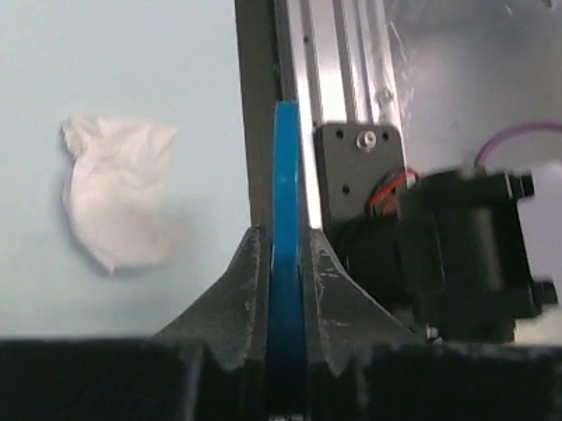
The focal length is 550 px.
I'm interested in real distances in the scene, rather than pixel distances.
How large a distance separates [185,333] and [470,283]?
7.55 inches

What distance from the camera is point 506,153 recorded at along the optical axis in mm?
465

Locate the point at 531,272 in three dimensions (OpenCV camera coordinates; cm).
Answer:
(10.5, 2.6, 22.8)

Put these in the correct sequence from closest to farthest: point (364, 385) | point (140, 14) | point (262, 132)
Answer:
point (364, 385), point (140, 14), point (262, 132)

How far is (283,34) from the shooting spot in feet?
1.29

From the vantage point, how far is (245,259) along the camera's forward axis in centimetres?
11.9

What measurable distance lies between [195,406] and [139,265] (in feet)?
0.95

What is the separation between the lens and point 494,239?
239 mm

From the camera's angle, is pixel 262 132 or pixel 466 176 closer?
pixel 466 176

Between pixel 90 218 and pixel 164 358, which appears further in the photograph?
pixel 90 218

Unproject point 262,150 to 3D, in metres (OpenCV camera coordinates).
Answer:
(-0.013, -0.041, 0.371)

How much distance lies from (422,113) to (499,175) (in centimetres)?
20.5

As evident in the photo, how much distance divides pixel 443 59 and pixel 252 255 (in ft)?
1.26

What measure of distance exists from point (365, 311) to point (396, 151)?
12.77 inches

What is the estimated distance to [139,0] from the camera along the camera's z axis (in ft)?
1.13

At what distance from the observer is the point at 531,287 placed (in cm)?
23.1

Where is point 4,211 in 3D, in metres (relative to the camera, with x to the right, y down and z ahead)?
(-0.146, 0.000, 0.292)

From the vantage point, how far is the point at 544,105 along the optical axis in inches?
19.62

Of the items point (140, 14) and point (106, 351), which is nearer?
point (106, 351)

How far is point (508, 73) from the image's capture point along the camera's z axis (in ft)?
1.59

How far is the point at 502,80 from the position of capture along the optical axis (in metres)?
0.48

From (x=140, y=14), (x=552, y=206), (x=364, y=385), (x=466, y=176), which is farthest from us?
(x=140, y=14)

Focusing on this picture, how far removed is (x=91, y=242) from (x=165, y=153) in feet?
0.23
